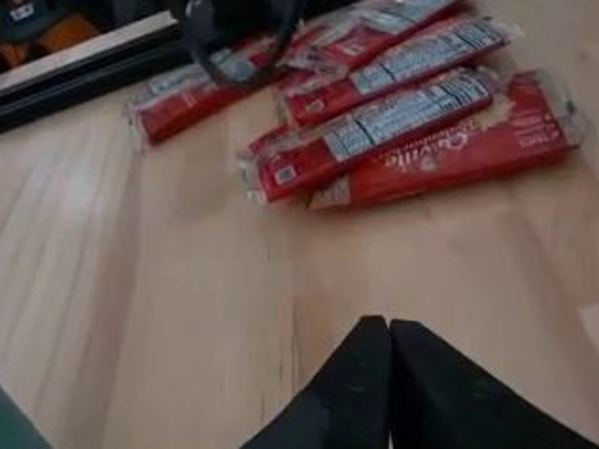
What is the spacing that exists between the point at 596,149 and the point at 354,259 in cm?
16.0

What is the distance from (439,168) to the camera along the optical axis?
36.8 cm

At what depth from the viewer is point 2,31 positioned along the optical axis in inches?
109.64

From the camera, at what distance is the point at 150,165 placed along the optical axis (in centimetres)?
53.4

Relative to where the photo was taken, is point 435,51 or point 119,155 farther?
point 119,155

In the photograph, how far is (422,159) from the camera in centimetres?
37.8

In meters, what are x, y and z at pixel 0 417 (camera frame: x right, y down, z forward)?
(-0.120, 0.079, 0.252)

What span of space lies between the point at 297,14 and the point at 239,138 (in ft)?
0.547

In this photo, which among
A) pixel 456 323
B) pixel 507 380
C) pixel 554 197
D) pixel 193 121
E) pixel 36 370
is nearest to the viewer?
pixel 507 380

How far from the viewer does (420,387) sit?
77mm

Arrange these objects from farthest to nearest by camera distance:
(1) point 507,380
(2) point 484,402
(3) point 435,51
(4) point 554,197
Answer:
1. (3) point 435,51
2. (4) point 554,197
3. (1) point 507,380
4. (2) point 484,402

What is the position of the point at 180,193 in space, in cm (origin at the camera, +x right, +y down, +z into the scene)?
(-9.2, -2.4, 48.6)

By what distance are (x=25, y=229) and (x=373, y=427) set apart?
1.709ft

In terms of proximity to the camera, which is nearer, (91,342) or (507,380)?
(507,380)

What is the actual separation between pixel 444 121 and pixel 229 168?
0.580 ft

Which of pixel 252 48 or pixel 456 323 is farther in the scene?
pixel 252 48

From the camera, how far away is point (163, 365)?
0.356m

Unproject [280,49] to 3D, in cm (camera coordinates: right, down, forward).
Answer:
(-1.6, -15.8, 56.2)

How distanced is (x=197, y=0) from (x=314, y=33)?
19.6 centimetres

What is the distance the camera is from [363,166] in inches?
15.46

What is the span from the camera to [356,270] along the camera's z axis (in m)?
0.356

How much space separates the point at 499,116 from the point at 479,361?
0.568 ft

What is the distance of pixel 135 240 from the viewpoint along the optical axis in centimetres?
45.9
